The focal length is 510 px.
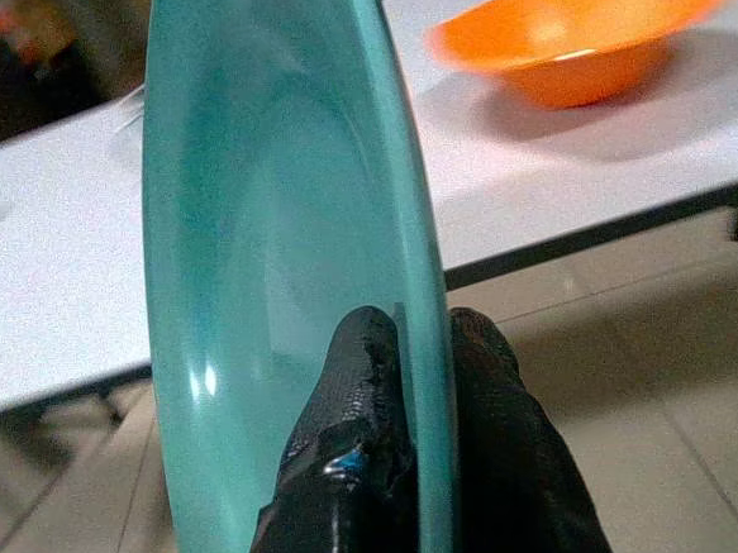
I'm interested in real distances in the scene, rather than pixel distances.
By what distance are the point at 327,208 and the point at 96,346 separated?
0.26 m

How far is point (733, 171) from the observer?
0.836ft

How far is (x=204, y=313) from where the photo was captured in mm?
197

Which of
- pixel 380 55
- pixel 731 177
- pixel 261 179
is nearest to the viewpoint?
pixel 380 55

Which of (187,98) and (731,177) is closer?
(187,98)

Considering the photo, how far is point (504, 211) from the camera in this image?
289 mm

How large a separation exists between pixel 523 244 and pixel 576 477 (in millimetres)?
214

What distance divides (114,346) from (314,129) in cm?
25.0

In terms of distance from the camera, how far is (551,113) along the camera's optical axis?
1.141 ft

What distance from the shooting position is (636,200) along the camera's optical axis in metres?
0.26

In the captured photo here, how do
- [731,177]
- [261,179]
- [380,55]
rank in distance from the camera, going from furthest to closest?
1. [731,177]
2. [261,179]
3. [380,55]

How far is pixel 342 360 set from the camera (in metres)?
0.07

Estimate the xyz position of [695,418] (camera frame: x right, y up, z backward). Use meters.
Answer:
(0.539, -0.234, -0.840)

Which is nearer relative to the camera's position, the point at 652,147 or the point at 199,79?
the point at 199,79

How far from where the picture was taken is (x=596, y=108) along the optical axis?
1.093 ft

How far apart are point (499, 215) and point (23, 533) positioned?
122.3 cm

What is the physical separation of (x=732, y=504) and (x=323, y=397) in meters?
0.93

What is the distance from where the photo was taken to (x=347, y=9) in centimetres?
6.2

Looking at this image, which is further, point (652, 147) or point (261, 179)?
point (652, 147)

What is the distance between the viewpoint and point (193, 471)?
19.2cm

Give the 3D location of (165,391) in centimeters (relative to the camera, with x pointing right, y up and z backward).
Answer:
(-8.1, -4.6, -20.4)

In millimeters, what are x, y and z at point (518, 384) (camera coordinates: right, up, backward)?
(21, -15, -72)
